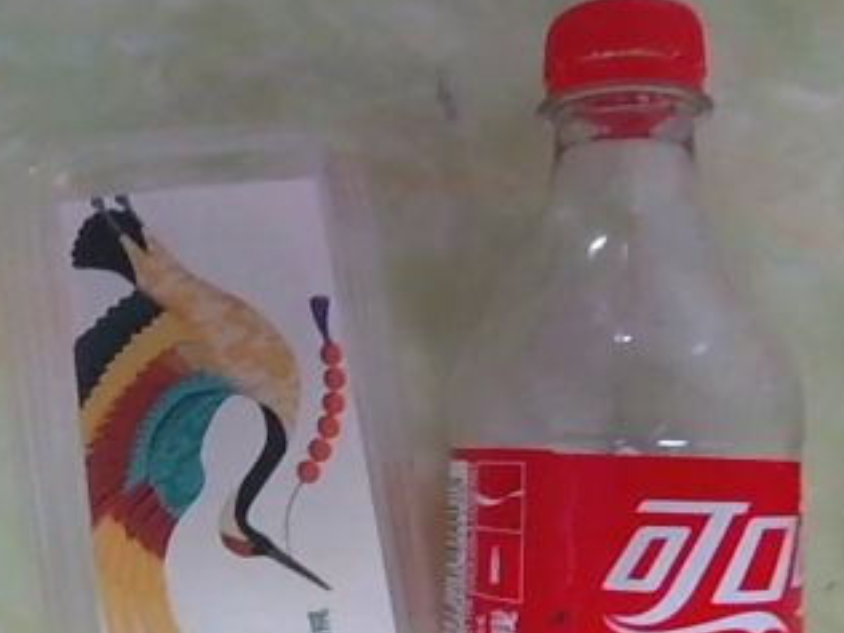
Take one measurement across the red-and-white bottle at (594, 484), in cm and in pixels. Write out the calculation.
Real span ≈ 5.8 cm
Edge pixels: (450, 484), (799, 484)
Span in the image = 799 − 450 = 349 px
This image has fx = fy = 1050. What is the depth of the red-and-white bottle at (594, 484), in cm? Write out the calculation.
Depth = focal length × real span ÷ span in the image = 1050 × 5.8 ÷ 349 = 17.4 cm
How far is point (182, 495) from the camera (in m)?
0.144
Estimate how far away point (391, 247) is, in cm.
22.0
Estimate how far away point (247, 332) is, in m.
0.148
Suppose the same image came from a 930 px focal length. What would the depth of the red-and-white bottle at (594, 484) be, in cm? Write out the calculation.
Depth = focal length × real span ÷ span in the image = 930 × 5.8 ÷ 349 = 15.5 cm
